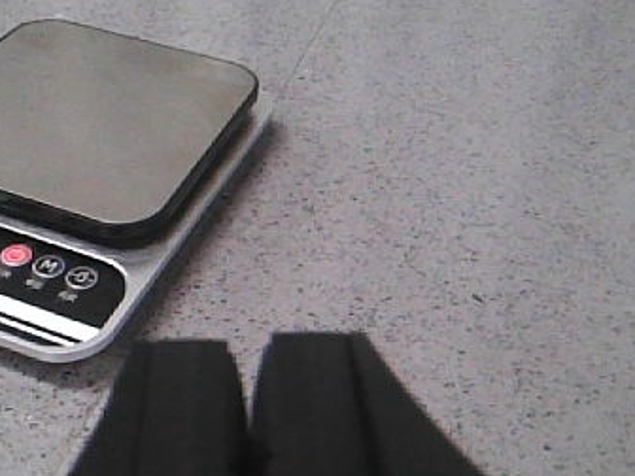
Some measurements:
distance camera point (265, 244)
42 cm
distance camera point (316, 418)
9 cm
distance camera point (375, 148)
49 cm
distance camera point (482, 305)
41 cm
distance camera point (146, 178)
39 cm
